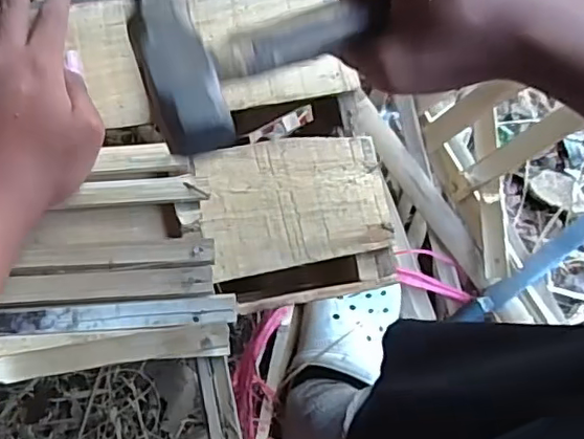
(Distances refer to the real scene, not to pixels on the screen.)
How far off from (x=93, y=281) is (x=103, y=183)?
6.6 centimetres

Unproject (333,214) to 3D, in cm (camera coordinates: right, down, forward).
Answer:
(2.6, -0.4, 44.5)

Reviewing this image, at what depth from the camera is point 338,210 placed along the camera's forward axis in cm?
44.6

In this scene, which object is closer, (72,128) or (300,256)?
(72,128)

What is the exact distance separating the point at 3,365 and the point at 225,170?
0.645 feet

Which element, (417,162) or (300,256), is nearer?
(300,256)

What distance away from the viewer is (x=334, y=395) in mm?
672

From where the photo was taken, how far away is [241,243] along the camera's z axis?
42.3 centimetres

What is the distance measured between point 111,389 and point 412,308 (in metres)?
0.40

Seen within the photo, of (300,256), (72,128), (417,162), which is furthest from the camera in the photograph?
(417,162)

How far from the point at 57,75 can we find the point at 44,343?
172 millimetres

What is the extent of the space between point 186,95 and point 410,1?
0.12 meters

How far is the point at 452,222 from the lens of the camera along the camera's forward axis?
79.9 centimetres

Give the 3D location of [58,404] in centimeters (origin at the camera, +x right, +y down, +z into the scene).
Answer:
(-27.7, 21.9, 67.0)

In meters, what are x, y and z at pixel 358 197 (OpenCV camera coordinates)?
(0.045, -0.016, 0.452)

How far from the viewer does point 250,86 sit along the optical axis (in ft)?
1.44

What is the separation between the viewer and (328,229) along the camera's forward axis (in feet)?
1.45

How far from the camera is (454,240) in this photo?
0.80 m

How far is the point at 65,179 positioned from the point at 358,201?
21.1 cm

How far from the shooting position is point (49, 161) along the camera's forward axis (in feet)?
1.13

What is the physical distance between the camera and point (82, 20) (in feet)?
1.34

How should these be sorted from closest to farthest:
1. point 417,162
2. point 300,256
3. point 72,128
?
point 72,128
point 300,256
point 417,162
